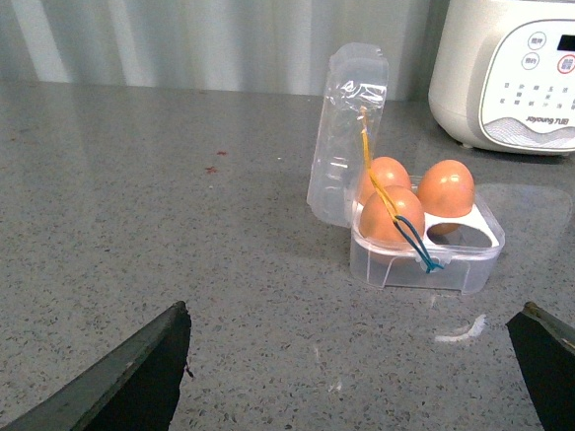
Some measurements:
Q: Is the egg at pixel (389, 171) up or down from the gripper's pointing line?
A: Down
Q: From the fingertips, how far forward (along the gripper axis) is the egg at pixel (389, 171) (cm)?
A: 18.6 cm
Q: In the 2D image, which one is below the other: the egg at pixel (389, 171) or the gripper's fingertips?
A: The gripper's fingertips
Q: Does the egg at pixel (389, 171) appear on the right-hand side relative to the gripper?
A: Yes
